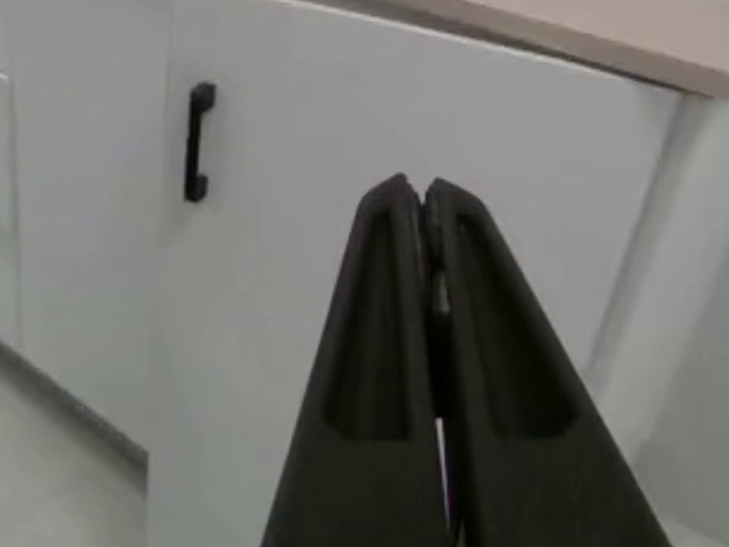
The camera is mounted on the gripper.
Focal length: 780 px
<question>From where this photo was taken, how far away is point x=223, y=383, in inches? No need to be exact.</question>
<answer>34in</answer>
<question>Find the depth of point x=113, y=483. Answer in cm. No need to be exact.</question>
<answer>111cm</answer>
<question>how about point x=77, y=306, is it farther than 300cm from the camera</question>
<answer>No</answer>
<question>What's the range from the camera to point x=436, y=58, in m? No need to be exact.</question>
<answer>0.60m</answer>
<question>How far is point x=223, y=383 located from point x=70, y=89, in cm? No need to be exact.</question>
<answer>39cm</answer>
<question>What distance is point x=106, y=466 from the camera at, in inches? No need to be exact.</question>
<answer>45in</answer>
